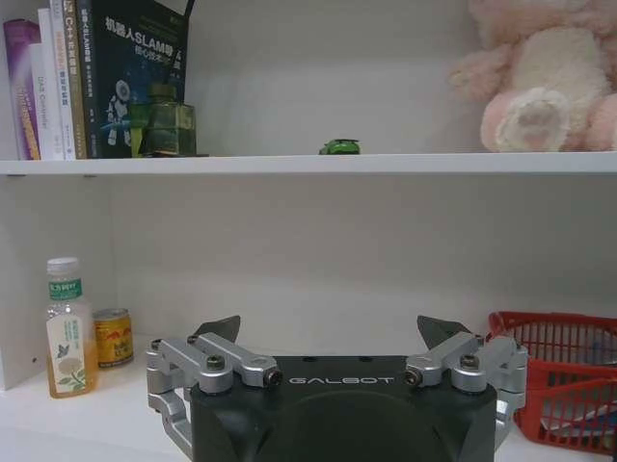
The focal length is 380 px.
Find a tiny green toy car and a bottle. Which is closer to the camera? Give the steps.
Tiny green toy car: pixel (337, 146), depth ≈ 45.5 cm
Bottle: pixel (71, 341), depth ≈ 54.9 cm
Comparison: 45.5 < 54.9
Answer: tiny green toy car
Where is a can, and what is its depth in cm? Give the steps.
Location: (112, 322)
Opposite edges: (111, 309), (117, 366)
Size in pixels = sqrt((117 - 111)^2 + (366 - 309)^2) = 57 px
True size ≈ 9.8 cm
Depth = focal length * true size / size in pixels = 380 * 9.8 / 57 = 65.3 cm
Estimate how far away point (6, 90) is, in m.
0.564
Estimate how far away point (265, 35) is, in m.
0.643
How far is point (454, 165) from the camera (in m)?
0.370
